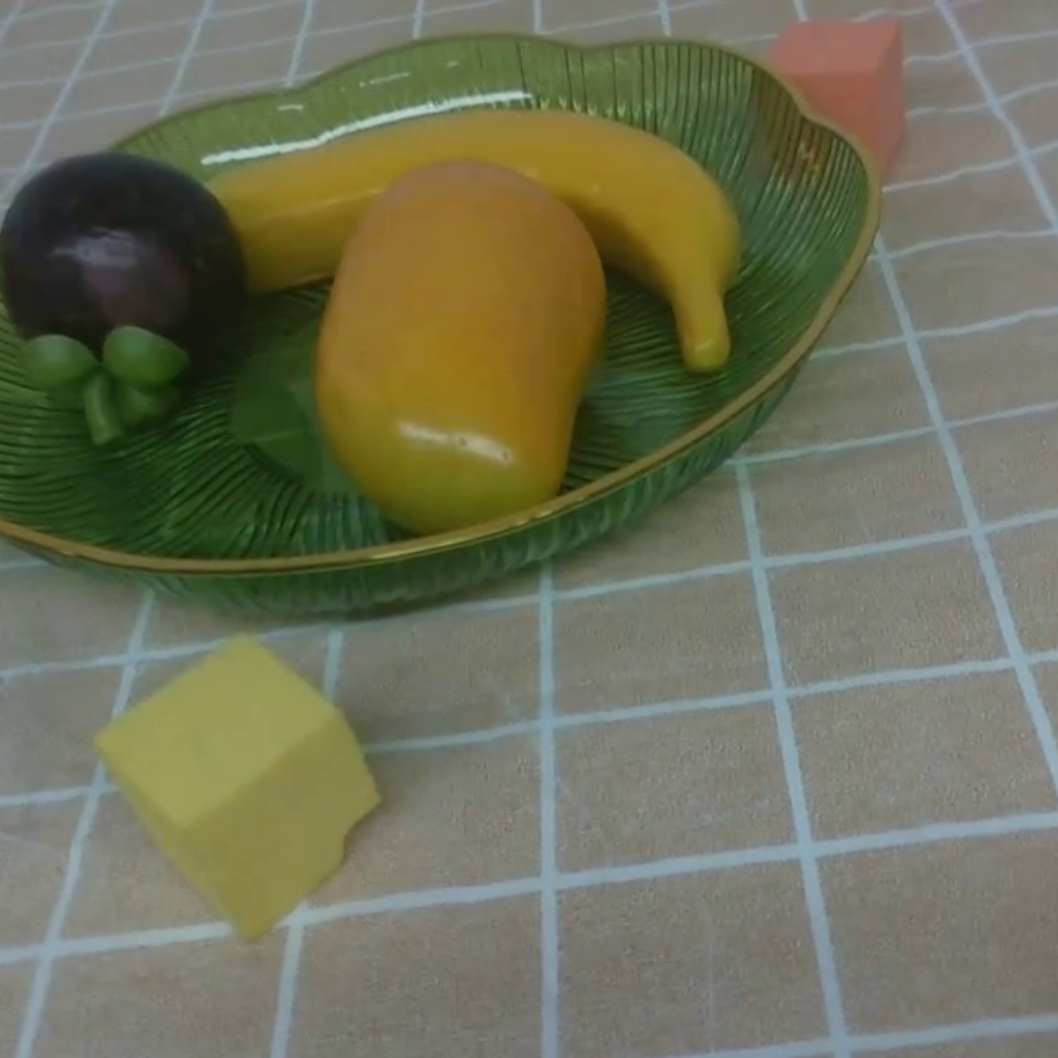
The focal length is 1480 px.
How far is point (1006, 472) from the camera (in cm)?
33.7
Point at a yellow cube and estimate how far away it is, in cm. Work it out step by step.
Position in the image: (240, 782)
Endpoints: (163, 685), (333, 873)
Size in pixels = √((333 - 163)² + (873 - 685)²) = 253 px
Actual size ≈ 4.7 cm
Depth = focal length × actual size / size in pixels = 1480 × 4.7 / 253 = 27.5 cm
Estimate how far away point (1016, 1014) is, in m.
0.240
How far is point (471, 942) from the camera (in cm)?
26.8
